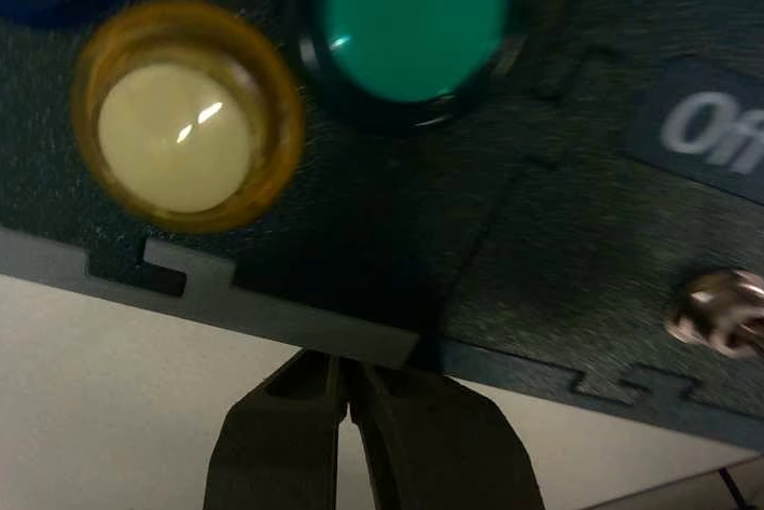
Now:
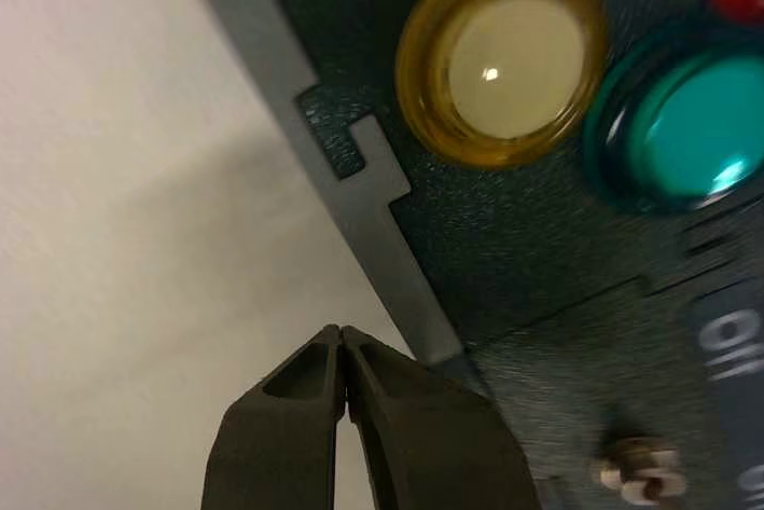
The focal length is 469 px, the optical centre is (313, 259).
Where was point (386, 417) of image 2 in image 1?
on the gripper
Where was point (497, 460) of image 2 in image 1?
on the gripper
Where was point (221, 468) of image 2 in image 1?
on the gripper
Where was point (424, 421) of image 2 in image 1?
on the gripper
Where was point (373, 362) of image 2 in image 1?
on the gripper
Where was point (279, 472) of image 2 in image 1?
on the gripper
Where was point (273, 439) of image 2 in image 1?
on the gripper
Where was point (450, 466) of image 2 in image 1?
on the gripper
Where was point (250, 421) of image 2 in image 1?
on the gripper
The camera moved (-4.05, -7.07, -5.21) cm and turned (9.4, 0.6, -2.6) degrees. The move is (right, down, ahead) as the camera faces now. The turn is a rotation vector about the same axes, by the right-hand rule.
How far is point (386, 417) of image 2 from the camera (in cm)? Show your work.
Match in image 1: it moves with the camera, so can't triangulate
Depth by eye ≈ 8.0 cm
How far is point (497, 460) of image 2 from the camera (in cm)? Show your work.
Match in image 1: it moves with the camera, so can't triangulate
Depth by eye ≈ 7.0 cm
